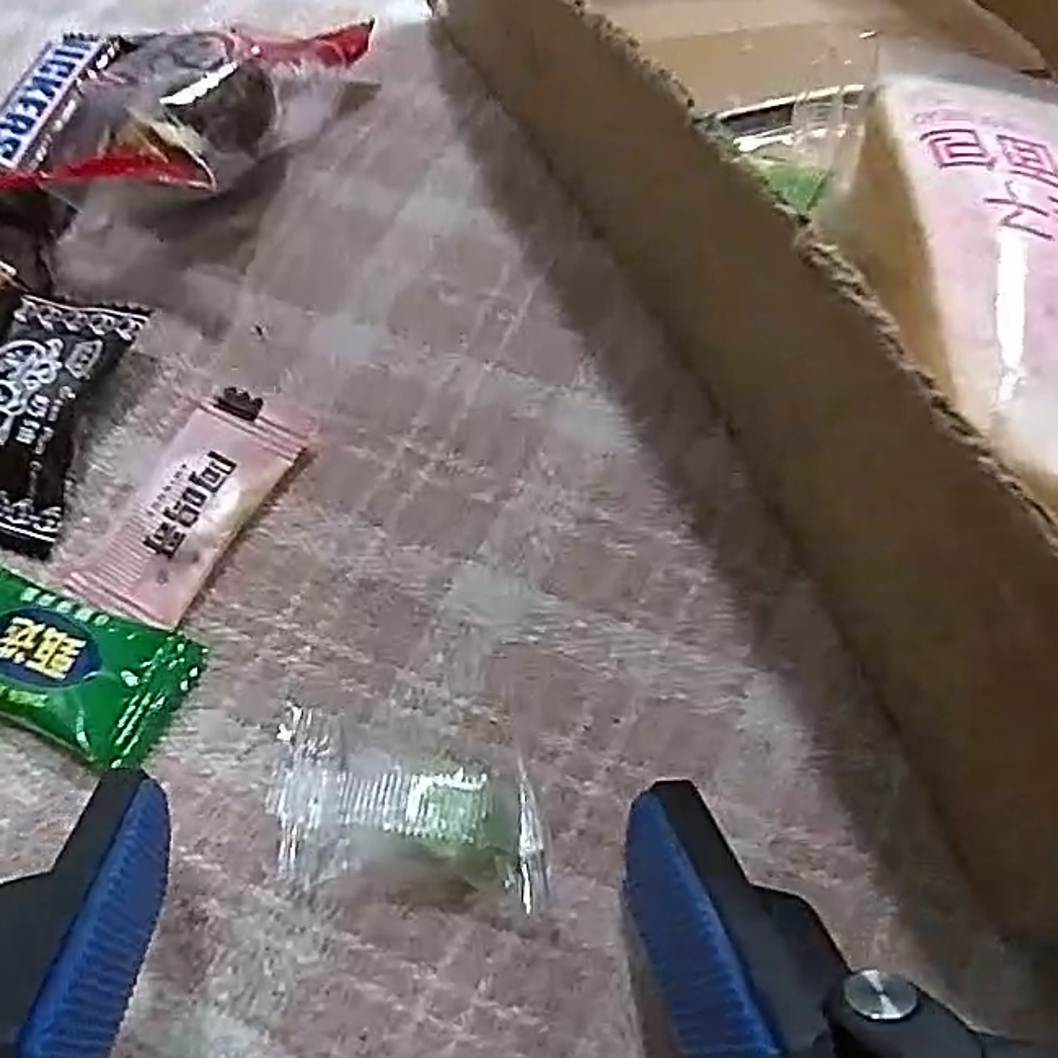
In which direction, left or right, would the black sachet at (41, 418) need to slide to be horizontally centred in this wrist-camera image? right
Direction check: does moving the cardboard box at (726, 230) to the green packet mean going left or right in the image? left
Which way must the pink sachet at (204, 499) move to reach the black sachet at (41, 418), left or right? left
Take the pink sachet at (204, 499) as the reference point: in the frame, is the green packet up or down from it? down
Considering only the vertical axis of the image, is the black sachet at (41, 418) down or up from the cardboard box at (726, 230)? down
